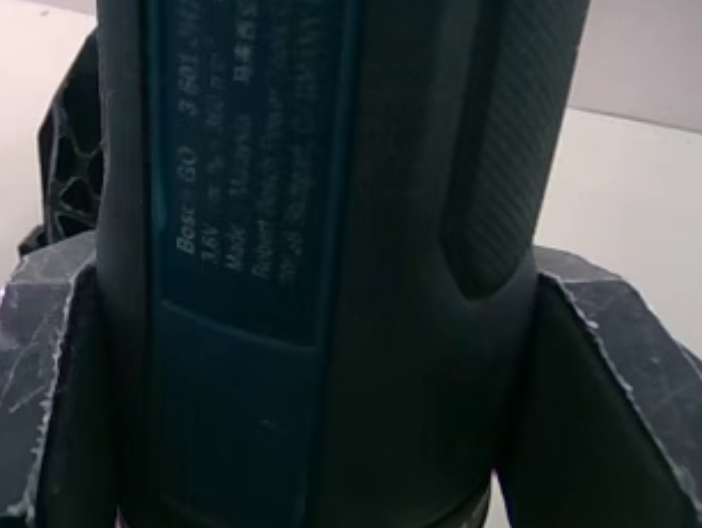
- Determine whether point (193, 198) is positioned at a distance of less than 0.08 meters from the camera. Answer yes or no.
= Yes
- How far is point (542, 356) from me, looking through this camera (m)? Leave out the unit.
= 0.081
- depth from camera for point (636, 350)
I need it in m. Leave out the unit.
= 0.073
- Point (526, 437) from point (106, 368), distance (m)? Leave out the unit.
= 0.038
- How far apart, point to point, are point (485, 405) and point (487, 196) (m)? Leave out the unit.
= 0.021
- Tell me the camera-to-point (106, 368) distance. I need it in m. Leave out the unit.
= 0.079
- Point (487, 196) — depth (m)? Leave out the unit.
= 0.065
